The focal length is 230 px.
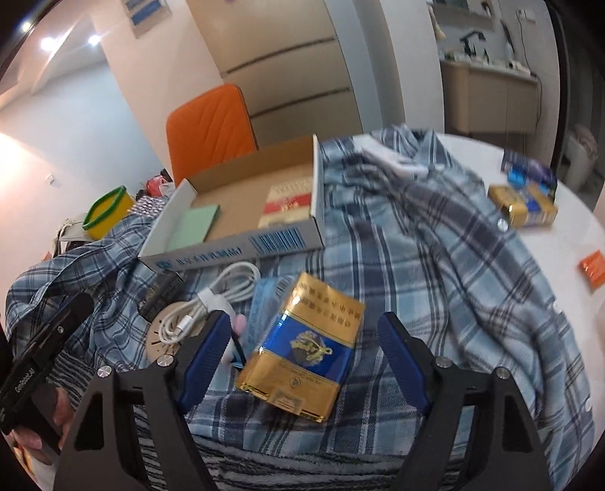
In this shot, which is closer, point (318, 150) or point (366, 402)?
point (366, 402)

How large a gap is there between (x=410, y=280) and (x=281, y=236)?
11.8 centimetres

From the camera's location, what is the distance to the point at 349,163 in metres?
0.297

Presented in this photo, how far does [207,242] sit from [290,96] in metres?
0.899

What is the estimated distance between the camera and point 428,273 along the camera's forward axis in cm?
17.1

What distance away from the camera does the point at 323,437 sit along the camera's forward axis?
111mm

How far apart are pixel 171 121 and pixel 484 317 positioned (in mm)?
850

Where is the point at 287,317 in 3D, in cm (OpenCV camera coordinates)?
(-0.8, 3.9, 13.4)

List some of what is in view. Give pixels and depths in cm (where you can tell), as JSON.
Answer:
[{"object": "box", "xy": [235, 246], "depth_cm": 22.1}, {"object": "white table", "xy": [567, 242]}, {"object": "white remote", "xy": [393, 161], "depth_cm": 23.6}, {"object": "gold-and-blue pack", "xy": [306, 348], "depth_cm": 12.8}, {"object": "orange packet", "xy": [594, 270]}]

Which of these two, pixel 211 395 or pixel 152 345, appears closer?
pixel 211 395

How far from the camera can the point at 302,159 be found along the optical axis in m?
0.333

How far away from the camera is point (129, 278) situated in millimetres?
297

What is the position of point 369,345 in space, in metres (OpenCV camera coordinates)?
(0.048, 0.065, 0.149)

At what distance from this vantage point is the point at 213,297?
18.9 cm

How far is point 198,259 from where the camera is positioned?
0.242m

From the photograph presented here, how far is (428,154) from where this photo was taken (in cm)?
26.0

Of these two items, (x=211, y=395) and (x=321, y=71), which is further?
(x=321, y=71)

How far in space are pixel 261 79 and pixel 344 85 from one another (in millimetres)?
350
